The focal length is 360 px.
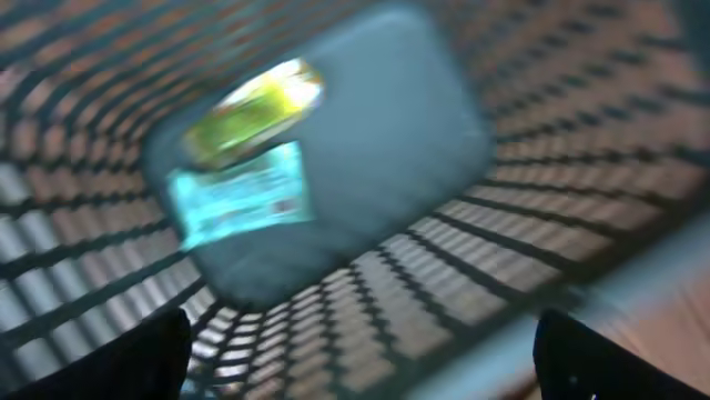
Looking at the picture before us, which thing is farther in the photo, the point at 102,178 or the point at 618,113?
the point at 102,178

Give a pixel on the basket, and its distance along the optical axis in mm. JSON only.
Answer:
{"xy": [555, 156], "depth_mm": 336}

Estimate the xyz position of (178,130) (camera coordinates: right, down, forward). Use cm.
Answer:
(-18.6, -7.4, 37.5)

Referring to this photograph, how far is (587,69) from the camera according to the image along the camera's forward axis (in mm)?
275

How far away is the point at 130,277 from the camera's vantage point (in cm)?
28.7

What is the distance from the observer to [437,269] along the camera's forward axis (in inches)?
11.57

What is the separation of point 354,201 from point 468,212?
0.12m

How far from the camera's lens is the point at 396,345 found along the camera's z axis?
0.744 feet

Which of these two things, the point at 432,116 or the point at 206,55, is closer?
the point at 206,55

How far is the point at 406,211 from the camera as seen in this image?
0.40 metres

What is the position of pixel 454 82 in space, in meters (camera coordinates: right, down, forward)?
(0.110, -0.133, 0.403)

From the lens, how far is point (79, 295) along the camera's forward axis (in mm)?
238

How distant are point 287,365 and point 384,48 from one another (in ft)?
1.06

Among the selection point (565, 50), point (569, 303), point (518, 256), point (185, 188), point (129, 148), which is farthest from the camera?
point (185, 188)

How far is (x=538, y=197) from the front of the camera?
31.9cm

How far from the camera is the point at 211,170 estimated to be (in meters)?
0.38

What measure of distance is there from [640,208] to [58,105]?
413mm

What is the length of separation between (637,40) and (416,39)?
0.21m
